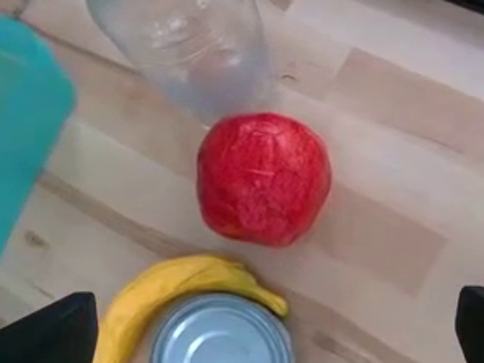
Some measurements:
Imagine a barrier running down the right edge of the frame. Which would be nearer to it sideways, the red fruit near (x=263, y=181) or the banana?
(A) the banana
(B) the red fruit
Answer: B
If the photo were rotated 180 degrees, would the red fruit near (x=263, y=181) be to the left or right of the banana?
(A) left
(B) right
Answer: A
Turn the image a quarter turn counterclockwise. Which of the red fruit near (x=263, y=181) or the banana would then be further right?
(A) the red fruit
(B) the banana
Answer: B
